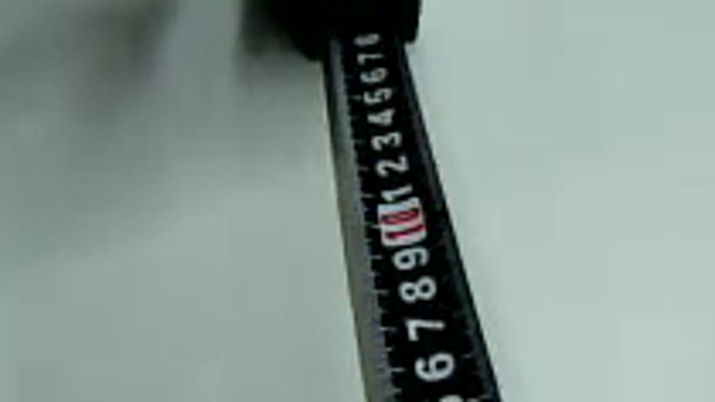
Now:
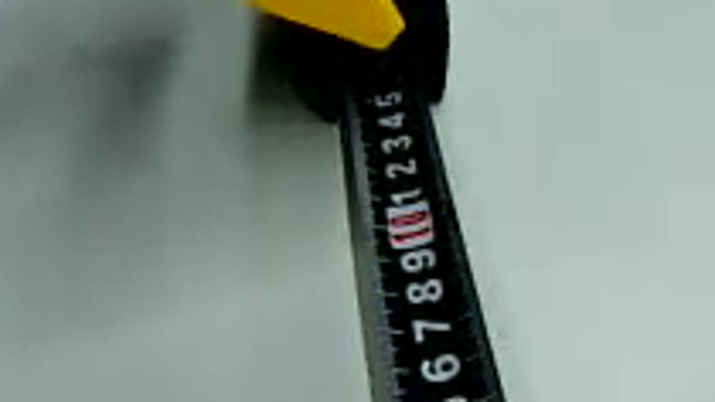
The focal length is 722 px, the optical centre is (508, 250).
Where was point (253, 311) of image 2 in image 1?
[248, 233]
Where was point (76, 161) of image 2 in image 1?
[78, 113]
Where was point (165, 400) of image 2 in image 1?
[164, 314]
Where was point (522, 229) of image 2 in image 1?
[498, 154]
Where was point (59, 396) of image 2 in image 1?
[63, 318]
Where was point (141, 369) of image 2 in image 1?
[142, 289]
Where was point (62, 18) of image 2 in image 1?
out of view
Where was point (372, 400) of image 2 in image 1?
[359, 304]
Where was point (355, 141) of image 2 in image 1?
[342, 79]
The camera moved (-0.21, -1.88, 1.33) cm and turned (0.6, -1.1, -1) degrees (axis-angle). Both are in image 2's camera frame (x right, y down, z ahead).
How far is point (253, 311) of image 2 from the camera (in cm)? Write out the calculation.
Same point in image 1: (248, 233)
Lens distortion: too large to triangulate
Depth by eye: about 16.9 cm
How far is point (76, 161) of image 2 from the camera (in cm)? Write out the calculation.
Same point in image 1: (78, 113)
Lens distortion: too large to triangulate
Depth by eye: about 20.7 cm
